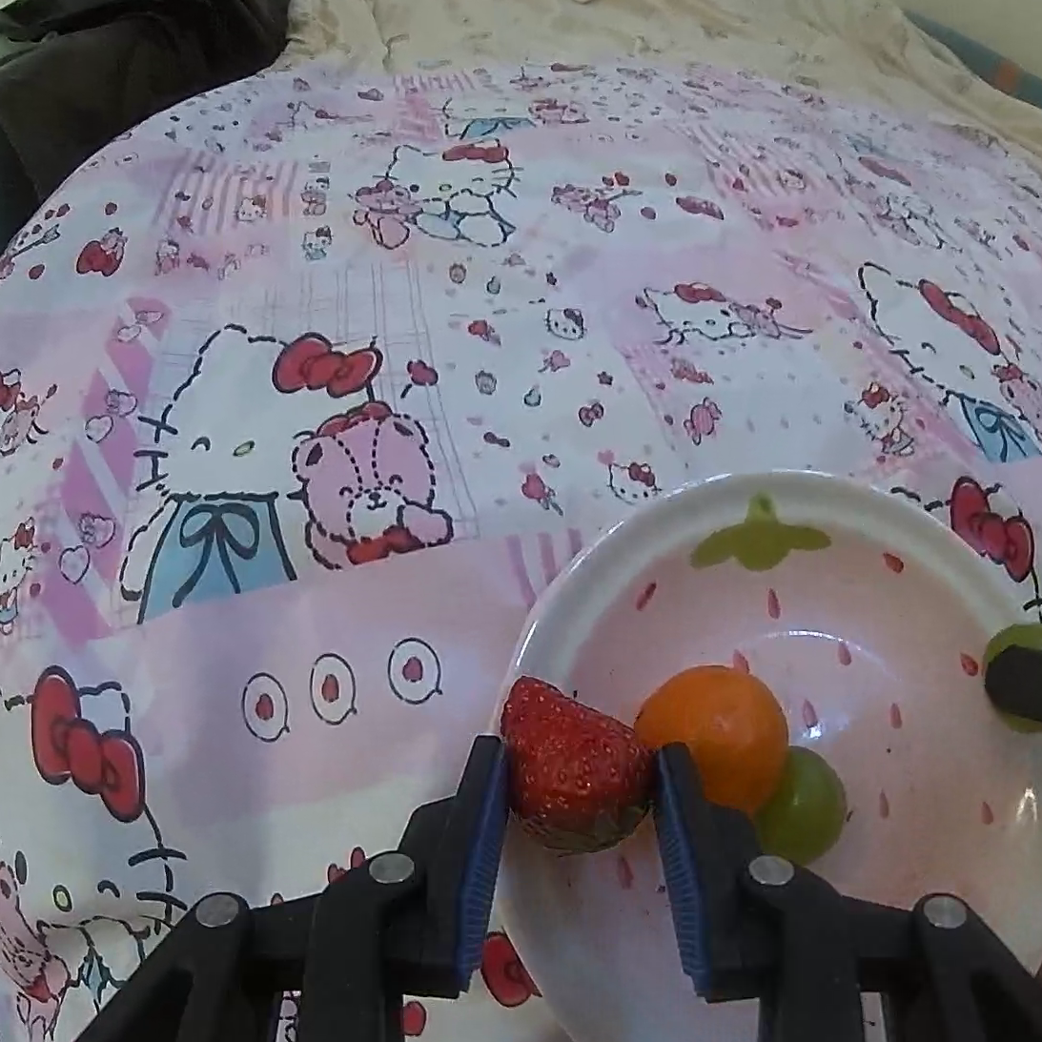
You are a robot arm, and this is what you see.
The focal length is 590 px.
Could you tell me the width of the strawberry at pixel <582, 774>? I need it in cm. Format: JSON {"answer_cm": 3.2}
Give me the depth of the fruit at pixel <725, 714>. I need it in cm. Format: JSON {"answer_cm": 13.2}
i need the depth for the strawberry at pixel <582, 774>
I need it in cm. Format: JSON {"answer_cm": 11.3}
